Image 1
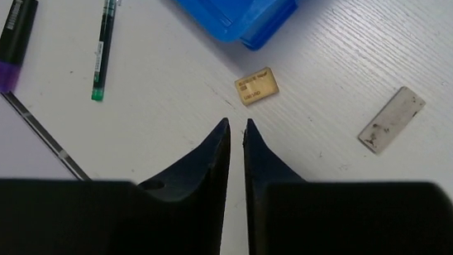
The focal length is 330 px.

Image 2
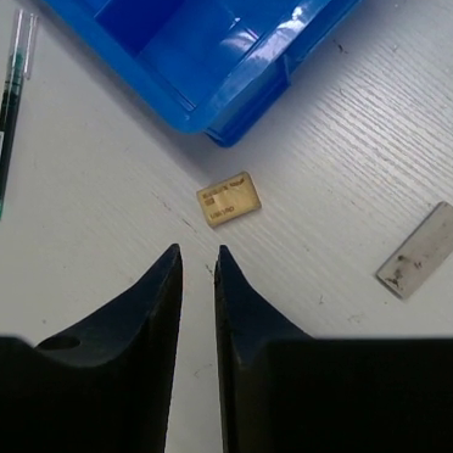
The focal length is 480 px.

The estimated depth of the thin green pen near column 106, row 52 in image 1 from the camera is 32.2 centimeters.
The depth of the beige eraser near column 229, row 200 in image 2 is 27.8 centimeters.
